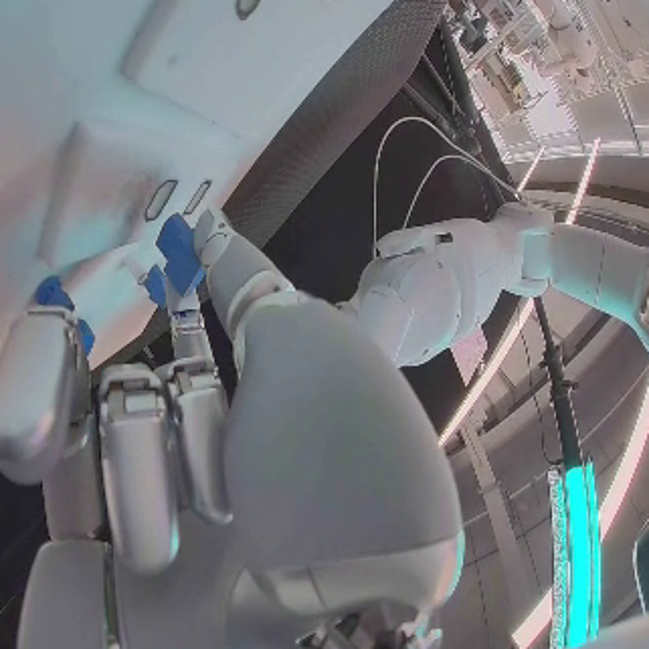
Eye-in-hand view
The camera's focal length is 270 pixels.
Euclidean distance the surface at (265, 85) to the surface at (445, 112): 0.67 m
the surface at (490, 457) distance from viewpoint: 2.64 m
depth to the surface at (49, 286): 0.08 m
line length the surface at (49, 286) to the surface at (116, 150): 0.06 m
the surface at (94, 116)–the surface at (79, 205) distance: 0.03 m
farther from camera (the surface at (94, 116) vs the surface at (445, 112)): the surface at (445, 112)
